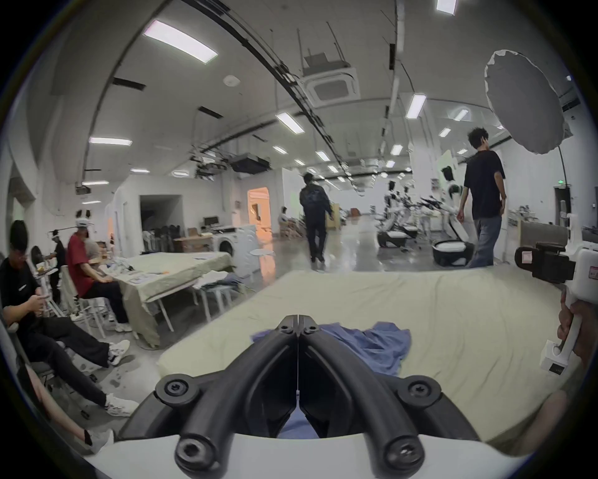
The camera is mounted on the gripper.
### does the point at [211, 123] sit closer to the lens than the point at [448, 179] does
no

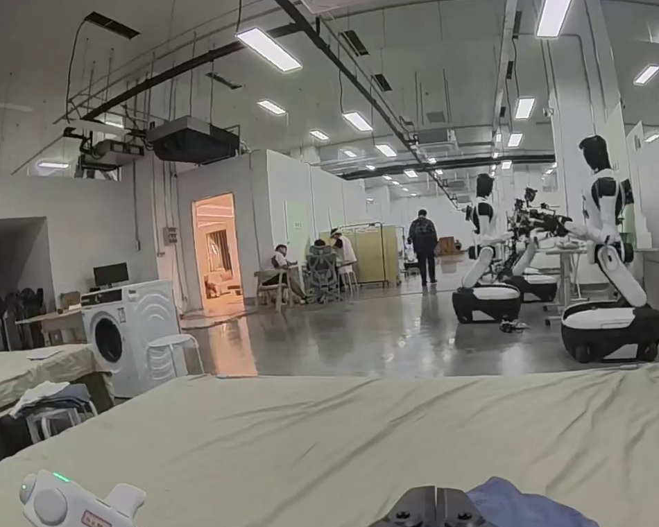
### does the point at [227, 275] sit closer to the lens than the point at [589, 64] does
no

